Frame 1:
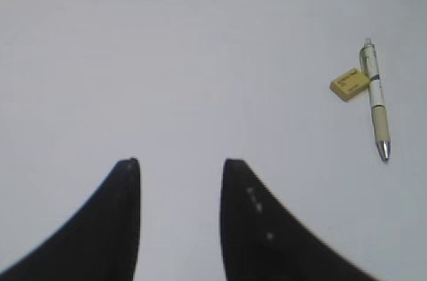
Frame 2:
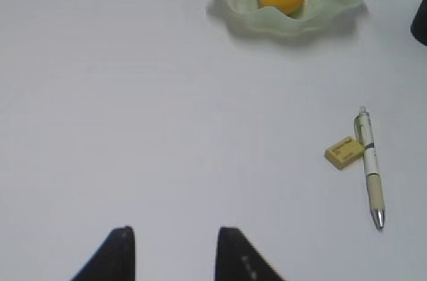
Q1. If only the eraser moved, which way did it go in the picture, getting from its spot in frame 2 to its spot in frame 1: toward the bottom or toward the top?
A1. toward the top

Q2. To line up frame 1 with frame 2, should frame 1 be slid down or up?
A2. down

